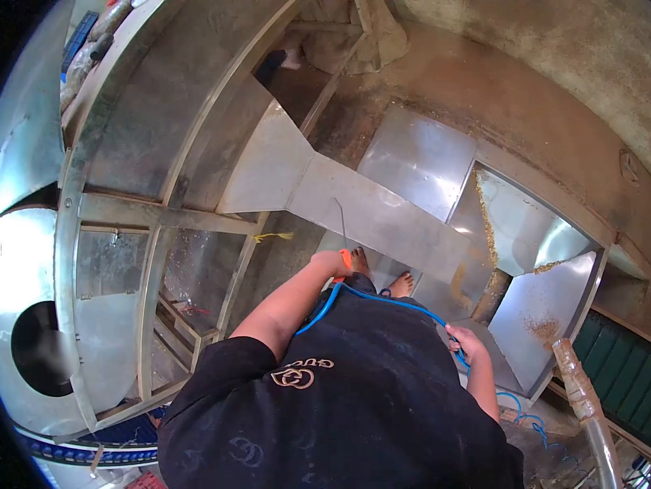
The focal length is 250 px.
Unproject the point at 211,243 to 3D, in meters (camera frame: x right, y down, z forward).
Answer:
(-0.797, -0.009, 1.618)

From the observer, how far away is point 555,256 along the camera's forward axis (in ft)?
3.620

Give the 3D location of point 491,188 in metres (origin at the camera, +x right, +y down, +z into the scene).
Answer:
(0.970, -0.336, 1.223)

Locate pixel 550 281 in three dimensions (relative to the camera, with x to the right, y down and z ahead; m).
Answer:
(1.471, 0.248, 1.143)

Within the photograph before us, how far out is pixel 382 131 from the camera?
1307mm

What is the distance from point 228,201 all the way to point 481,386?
956 mm

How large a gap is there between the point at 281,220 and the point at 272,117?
770mm

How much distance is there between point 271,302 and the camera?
421mm

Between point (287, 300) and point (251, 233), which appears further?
point (251, 233)

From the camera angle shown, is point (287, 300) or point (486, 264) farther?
point (486, 264)

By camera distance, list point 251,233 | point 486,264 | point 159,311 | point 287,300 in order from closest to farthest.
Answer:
1. point 287,300
2. point 251,233
3. point 159,311
4. point 486,264

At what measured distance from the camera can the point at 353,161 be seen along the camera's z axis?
135.0 cm

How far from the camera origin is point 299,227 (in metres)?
1.472

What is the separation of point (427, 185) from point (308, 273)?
0.998 meters

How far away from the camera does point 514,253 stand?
4.177 ft

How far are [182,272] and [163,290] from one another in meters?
0.382

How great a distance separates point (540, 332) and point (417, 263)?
1.098 metres

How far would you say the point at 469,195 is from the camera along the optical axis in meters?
1.296

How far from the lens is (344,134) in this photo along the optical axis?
1392mm

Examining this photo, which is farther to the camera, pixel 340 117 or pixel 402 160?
pixel 340 117

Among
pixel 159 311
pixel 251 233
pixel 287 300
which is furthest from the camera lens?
pixel 159 311

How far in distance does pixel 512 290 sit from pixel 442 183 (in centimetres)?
91.0

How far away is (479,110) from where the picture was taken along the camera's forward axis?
1.117 meters
